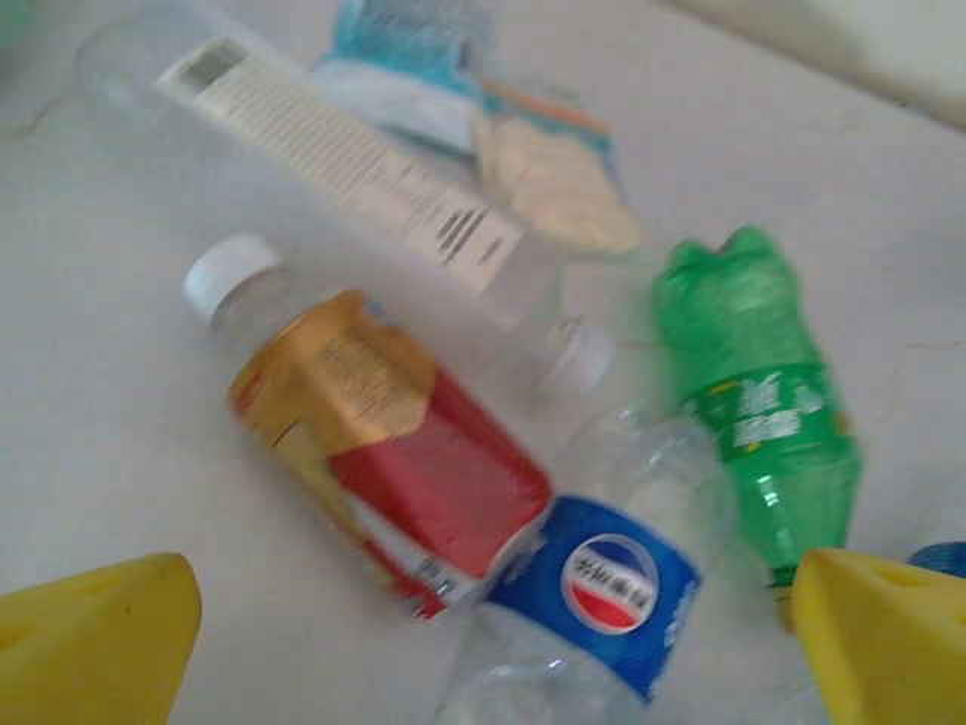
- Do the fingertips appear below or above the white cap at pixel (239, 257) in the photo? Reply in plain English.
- The fingertips appear below the white cap at pixel (239, 257) in the photo.
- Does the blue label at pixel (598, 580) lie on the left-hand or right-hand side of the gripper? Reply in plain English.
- In this image, the blue label at pixel (598, 580) sits on the gripper's right.
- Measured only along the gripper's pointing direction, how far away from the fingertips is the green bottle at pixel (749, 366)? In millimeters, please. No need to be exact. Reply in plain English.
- Along the tool axis, the green bottle at pixel (749, 366) sits beyond the tool tip by 133 millimetres.
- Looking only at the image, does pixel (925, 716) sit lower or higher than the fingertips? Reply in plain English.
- In the image, pixel (925, 716) appears lower than the fingertips.
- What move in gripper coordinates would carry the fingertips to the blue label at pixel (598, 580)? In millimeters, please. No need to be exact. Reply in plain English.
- In the gripper's own frame, the offset from the fingertips to the blue label at pixel (598, 580) is 30 millimetres right, 56 millimetres down and 55 millimetres forward.
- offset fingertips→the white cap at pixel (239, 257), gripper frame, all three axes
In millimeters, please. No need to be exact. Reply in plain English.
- In the tool frame, the white cap at pixel (239, 257) is offset from the fingertips by 80 millimetres left, 21 millimetres up and 112 millimetres forward.
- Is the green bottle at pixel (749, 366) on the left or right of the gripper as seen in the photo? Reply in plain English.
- To bring the tool in line with the green bottle at pixel (749, 366), nudge it right.
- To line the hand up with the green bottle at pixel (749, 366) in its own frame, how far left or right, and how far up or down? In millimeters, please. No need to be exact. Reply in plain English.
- To line the gripper up with the green bottle at pixel (749, 366) in its own frame, it should move 98 millimetres right and 27 millimetres down.
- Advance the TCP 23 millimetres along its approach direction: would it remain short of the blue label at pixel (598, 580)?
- Yes
